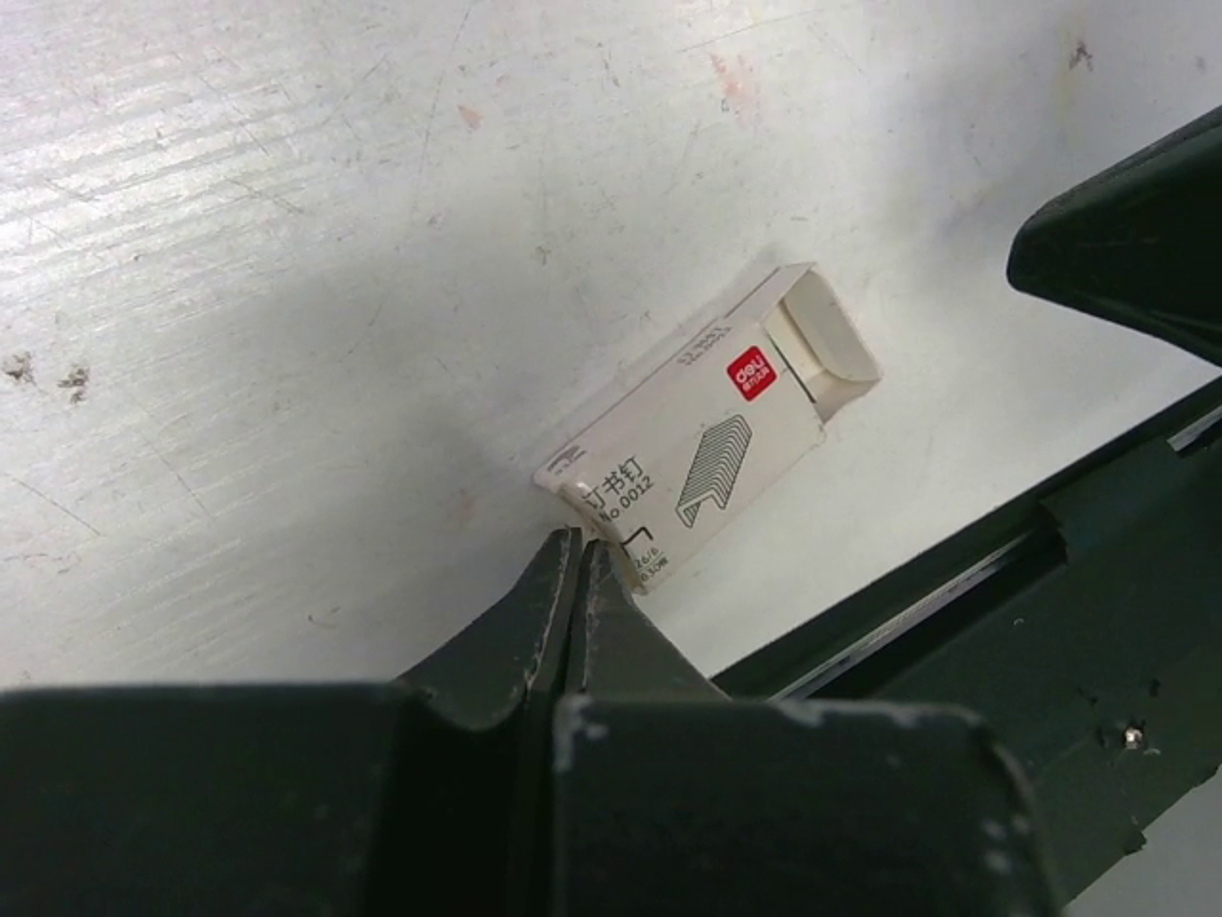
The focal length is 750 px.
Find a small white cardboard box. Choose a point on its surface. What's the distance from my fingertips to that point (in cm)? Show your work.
Where the fingertips would meet: pixel (581, 553), depth ≈ 14.9 cm
Small white cardboard box: pixel (694, 444), depth ≈ 14.4 cm
Ahead = object depth - fingertip depth = 14.4 - 14.9 = -0.5 cm
Right of the fingertips ≈ 2.2 cm
Down from the fingertips ≈ -2.1 cm
Total distance = sqrt(ahead^2 + right^2 + down^2) = sqrt((-0.5)^2 + 2.2^2 + (-2.1)^2) = 3.1 cm
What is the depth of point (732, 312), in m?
0.158
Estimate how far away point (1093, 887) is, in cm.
27.0
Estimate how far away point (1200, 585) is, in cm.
25.4
